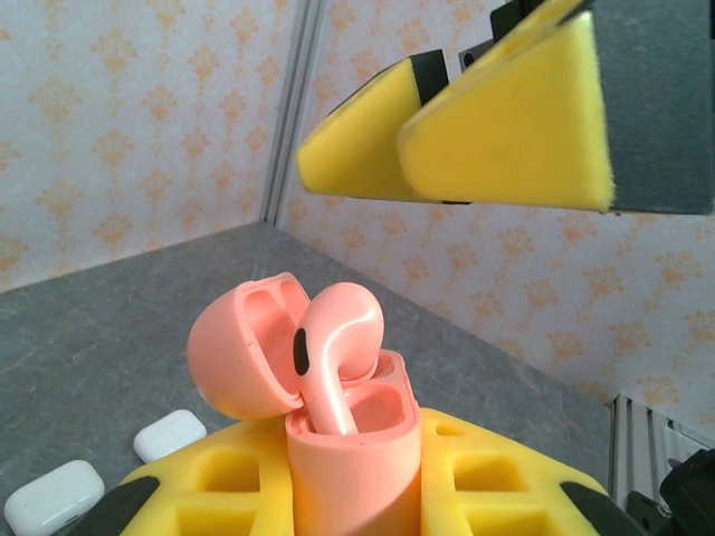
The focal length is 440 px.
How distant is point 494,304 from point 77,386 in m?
0.62

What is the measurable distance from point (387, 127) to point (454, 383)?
512 millimetres

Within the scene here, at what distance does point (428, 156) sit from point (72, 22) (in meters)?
0.58

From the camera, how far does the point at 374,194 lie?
164 mm

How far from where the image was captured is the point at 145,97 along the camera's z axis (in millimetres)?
606

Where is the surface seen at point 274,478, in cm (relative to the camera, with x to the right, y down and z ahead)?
(-1.1, 3.0, 6.2)

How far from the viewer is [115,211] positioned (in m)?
0.64

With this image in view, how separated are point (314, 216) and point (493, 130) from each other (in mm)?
836

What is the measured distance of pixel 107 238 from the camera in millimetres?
652

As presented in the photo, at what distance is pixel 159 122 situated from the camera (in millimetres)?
641

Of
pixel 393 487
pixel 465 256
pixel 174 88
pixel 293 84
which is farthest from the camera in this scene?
pixel 293 84

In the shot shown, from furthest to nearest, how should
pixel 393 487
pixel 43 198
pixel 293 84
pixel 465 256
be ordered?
pixel 293 84 > pixel 465 256 > pixel 43 198 > pixel 393 487

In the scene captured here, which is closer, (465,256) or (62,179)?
(62,179)

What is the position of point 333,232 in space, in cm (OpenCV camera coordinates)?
(-3.8, -7.4, 89.6)

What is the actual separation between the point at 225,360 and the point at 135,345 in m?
0.52

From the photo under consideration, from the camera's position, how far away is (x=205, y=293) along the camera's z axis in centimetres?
63.8

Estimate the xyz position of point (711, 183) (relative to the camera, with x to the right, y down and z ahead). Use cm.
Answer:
(6.8, -1.6, 8.2)

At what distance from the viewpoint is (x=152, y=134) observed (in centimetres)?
64.2

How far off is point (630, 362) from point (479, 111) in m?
0.74

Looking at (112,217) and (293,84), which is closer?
(112,217)

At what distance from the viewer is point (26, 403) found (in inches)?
16.13

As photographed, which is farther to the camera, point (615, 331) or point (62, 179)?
point (615, 331)

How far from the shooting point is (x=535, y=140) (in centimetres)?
7.8
